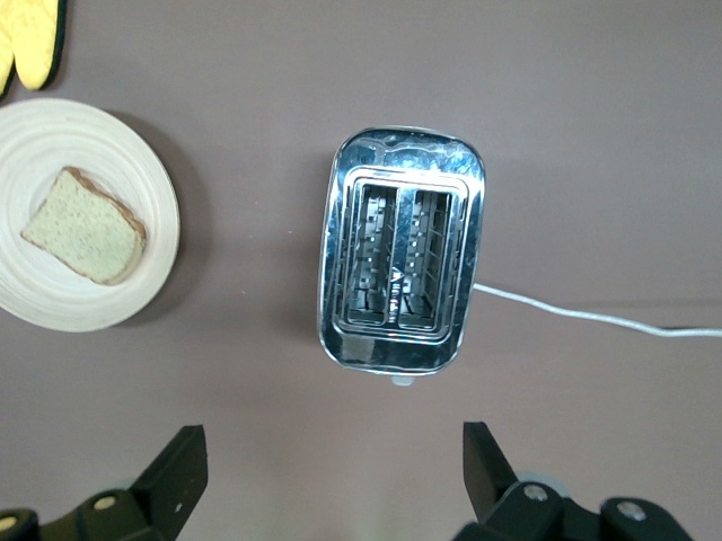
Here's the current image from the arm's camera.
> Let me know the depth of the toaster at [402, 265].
432 millimeters
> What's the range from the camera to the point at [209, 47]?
568 millimeters
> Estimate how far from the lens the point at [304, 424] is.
654 millimeters
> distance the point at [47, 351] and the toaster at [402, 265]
558 millimeters
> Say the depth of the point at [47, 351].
638 millimeters
